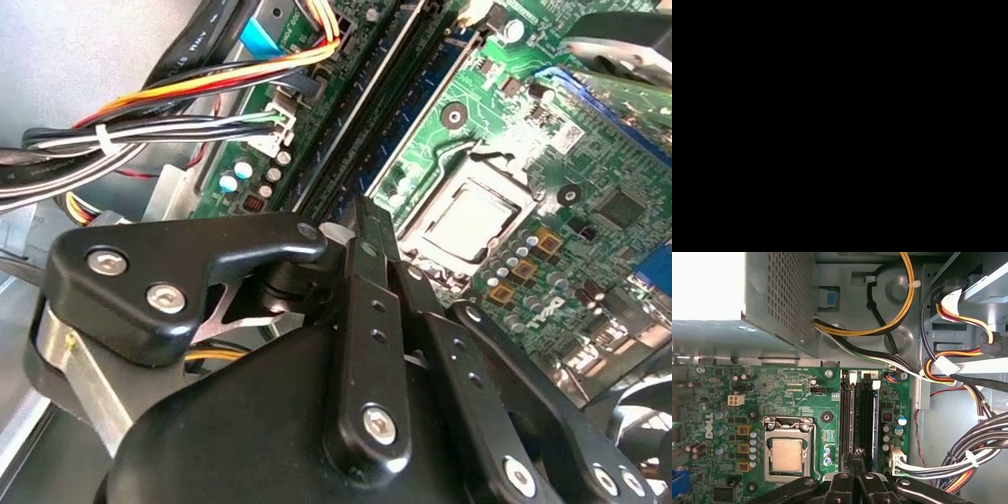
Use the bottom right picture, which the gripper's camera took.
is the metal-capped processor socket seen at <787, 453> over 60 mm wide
no
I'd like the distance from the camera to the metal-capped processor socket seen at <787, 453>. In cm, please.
20.2
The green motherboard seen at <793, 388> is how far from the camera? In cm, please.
20.7
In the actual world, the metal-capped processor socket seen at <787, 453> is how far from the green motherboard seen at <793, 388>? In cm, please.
6.4
